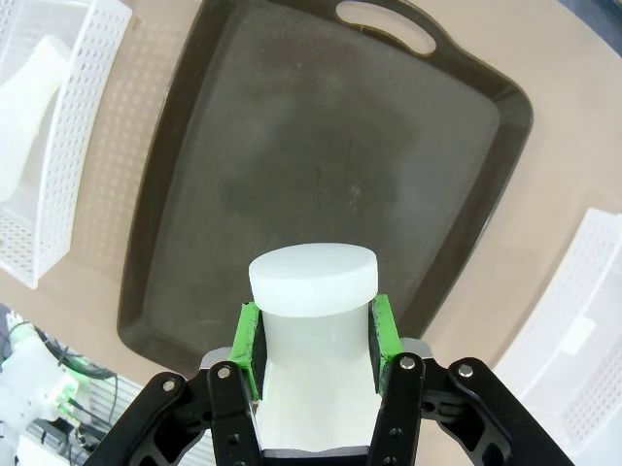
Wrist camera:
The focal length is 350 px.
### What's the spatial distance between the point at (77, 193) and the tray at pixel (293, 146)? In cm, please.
23.0

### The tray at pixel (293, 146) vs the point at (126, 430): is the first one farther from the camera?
Yes

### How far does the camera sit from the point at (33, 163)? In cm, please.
29.2

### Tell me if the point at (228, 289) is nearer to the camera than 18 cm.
No

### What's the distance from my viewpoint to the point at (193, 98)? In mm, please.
273

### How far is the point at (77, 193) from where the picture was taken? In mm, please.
307

